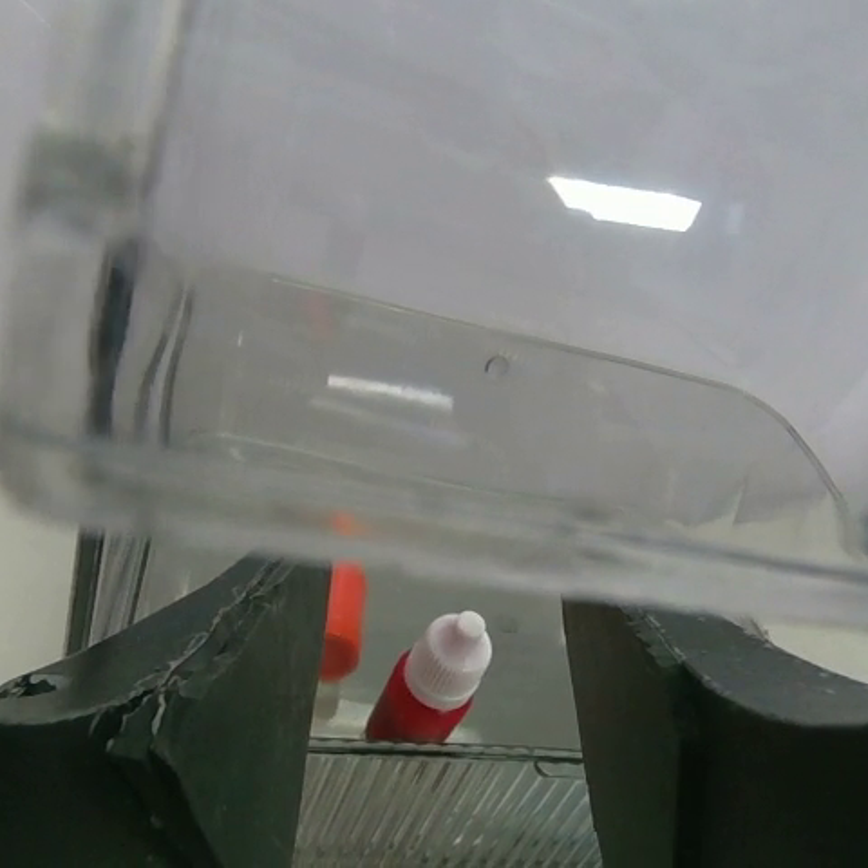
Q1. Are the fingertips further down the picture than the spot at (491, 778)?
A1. No.

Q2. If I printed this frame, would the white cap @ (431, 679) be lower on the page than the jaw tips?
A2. Yes.

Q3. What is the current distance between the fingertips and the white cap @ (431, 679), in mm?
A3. Distance from the claw tips to the white cap @ (431, 679) is estimated at 30 mm.

